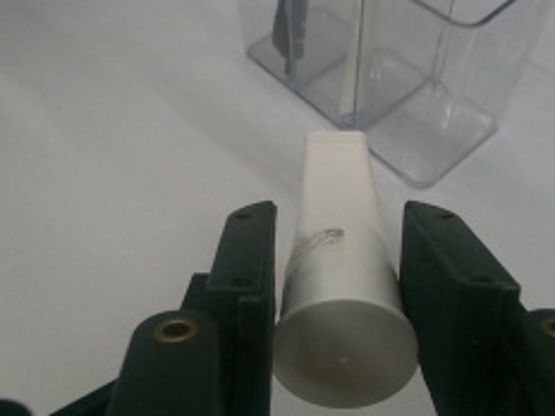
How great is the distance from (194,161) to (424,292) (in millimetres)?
172

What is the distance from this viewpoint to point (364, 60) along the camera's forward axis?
0.20m

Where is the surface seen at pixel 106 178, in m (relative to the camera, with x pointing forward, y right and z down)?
(0.239, -0.078, -0.014)

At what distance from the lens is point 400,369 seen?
0.284ft

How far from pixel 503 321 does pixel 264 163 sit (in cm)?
17.4

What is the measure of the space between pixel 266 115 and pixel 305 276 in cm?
17.2

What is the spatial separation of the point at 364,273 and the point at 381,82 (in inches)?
4.94

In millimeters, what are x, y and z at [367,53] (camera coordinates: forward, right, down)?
(194, 33, -58)

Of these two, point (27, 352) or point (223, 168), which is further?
point (223, 168)

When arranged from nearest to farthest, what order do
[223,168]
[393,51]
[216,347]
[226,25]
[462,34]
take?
[216,347] → [462,34] → [393,51] → [223,168] → [226,25]

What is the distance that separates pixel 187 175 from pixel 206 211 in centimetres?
2.2

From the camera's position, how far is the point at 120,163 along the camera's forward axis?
0.798ft

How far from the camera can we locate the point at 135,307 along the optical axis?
20.4cm

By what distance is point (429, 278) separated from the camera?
0.08m

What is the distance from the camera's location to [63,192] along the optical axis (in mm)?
236

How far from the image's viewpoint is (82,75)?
0.909 ft

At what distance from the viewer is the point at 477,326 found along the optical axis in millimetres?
73

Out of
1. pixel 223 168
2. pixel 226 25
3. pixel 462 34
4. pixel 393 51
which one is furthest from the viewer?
pixel 226 25

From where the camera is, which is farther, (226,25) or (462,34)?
(226,25)

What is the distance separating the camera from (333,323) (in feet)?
0.28

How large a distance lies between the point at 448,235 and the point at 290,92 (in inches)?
7.40

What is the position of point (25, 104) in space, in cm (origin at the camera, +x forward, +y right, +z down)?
(26.8, -12.9, -5.3)

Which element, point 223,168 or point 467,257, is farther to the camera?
point 223,168
